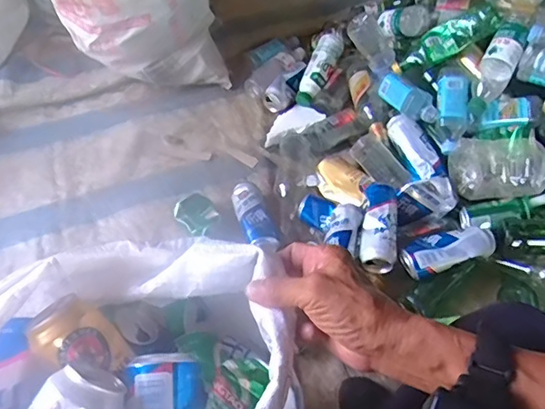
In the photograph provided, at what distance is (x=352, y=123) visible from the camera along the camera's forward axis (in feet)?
3.908

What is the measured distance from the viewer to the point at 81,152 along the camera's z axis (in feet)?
4.156

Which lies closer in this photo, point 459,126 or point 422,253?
point 422,253

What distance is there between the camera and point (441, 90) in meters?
1.054

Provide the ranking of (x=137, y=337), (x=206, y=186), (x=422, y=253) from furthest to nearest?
(x=206, y=186)
(x=422, y=253)
(x=137, y=337)

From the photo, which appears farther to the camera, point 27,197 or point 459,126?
point 27,197

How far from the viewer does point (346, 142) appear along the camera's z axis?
116.2 cm

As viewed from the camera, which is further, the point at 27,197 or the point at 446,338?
the point at 27,197

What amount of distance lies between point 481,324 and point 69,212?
3.185 ft

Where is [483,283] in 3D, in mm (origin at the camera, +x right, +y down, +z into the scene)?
(400, 149, 977)

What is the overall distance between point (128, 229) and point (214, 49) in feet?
1.810

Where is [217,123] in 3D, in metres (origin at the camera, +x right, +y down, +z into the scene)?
(-0.140, -0.205, 1.312)

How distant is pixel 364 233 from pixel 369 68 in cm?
45.4

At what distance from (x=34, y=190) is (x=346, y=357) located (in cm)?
101.5

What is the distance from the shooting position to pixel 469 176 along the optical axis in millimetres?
1009

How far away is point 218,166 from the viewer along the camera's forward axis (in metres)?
1.212

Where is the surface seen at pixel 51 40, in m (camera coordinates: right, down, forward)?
(-0.648, -0.482, 1.515)

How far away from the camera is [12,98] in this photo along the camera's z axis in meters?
1.361

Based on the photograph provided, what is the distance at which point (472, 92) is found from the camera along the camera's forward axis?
3.383ft

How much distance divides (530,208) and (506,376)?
74.4 cm

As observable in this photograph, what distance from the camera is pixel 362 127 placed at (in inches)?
45.93

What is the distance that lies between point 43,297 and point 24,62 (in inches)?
43.52

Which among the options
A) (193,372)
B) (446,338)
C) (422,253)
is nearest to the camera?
(446,338)
